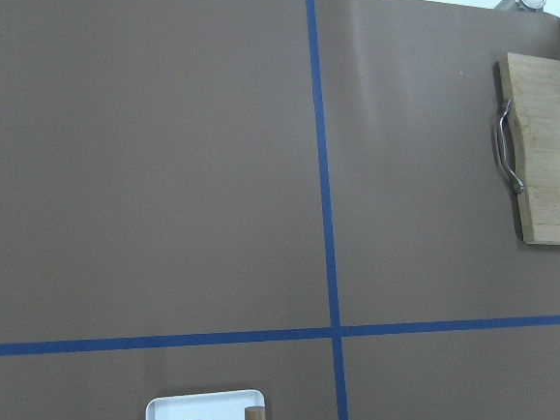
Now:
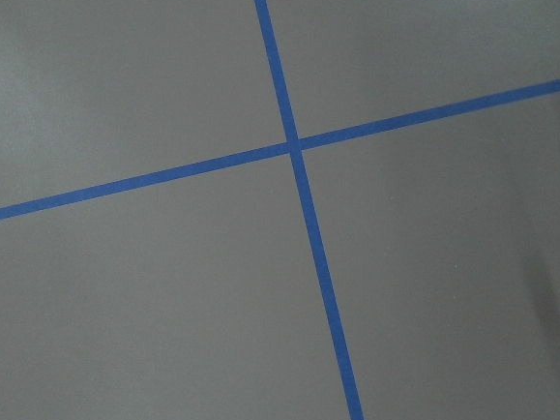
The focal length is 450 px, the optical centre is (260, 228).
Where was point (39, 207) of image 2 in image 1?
out of view
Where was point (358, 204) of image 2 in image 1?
out of view
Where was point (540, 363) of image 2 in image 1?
out of view
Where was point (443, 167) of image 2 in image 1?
[22, 404]
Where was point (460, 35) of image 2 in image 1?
[81, 275]
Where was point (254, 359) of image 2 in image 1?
out of view
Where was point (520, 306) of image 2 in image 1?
out of view
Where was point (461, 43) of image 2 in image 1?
[80, 283]
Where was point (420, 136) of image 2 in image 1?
[9, 368]
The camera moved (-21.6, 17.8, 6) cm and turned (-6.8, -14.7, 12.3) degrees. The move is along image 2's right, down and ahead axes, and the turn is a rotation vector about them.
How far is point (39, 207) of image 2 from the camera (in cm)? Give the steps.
Same point in image 1: out of view, so can't triangulate
Depth by eye ≈ 39.0 cm
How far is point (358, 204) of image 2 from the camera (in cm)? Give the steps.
Same point in image 1: out of view, so can't triangulate
Depth by eye ≈ 37.1 cm
